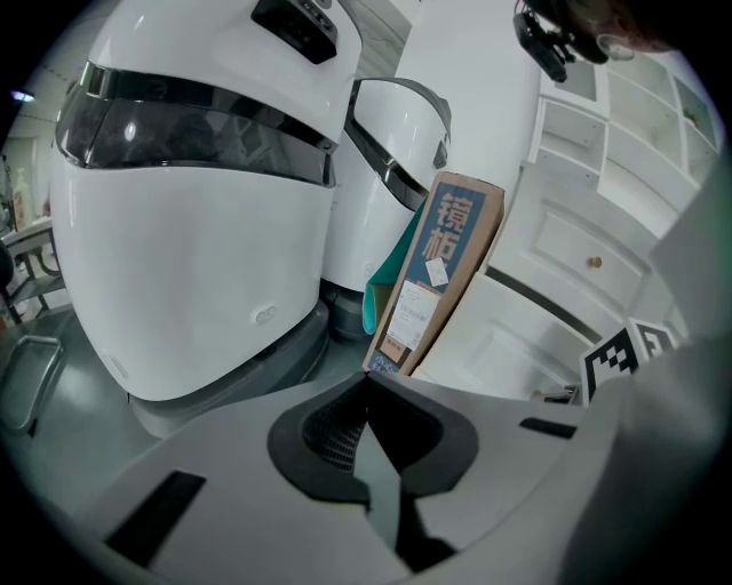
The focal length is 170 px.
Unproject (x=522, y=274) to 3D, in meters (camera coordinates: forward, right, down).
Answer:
(0.270, 0.309, -0.033)

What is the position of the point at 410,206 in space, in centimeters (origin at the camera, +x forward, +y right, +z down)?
(53.3, 15.1, -28.7)

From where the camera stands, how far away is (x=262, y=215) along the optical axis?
21.3 centimetres

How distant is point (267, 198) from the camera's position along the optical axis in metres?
0.21

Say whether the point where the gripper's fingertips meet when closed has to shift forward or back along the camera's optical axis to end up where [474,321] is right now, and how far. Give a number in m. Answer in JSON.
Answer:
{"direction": "forward", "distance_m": 0.133}

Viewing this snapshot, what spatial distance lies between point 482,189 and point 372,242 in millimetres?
351

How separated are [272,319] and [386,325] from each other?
0.32 metres

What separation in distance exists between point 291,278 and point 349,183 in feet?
1.23

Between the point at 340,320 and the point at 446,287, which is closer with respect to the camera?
the point at 446,287

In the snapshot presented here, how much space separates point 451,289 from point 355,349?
49.0 cm

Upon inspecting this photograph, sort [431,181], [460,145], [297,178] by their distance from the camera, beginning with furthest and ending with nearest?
1. [460,145]
2. [431,181]
3. [297,178]

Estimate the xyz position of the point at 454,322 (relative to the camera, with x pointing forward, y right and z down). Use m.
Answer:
(0.267, 0.150, 0.052)

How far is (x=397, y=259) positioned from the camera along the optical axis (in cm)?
48.4

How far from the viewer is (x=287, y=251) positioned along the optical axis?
0.965 feet

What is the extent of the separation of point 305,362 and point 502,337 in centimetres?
46.0

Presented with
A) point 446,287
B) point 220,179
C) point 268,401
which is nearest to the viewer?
point 268,401

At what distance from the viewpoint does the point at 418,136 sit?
42.7cm

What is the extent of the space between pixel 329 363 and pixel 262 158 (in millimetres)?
645

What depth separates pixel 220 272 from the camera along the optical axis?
188 mm

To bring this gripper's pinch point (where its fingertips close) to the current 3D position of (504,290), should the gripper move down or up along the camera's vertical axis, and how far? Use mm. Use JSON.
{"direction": "up", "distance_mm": 55}

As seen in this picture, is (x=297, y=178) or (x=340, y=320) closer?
(x=297, y=178)

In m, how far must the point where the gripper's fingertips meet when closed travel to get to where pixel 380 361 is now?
0.49

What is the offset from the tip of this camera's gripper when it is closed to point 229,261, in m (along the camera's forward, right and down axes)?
(0.084, -0.188, -0.094)

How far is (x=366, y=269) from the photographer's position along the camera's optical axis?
591 millimetres

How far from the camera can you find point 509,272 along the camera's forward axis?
0.29 metres

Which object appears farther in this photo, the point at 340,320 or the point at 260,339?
the point at 340,320

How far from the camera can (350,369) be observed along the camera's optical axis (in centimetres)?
63.1
